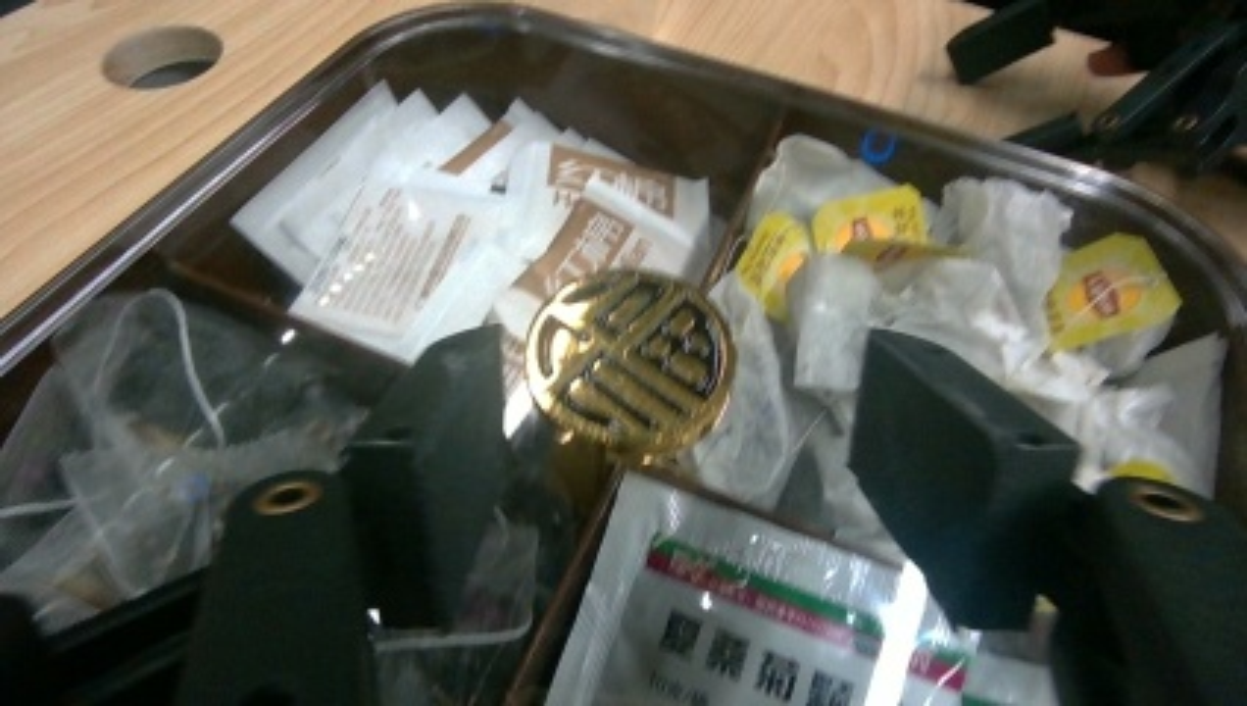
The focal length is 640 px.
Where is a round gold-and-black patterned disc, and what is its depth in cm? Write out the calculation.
Location: (630, 354)
Edges: (527, 339), (728, 382)
Apparent span = sqrt((728 - 527)^2 + (382 - 339)^2) = 206 px
Real span ≈ 3.1 cm
Distance from the camera = focal length * real span / apparent span = 640 * 3.1 / 206 = 9.6 cm
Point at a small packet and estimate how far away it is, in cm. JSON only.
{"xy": [777, 254], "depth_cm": 18.4}
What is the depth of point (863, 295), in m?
0.156
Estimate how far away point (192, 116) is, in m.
0.265
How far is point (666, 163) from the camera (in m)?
0.230
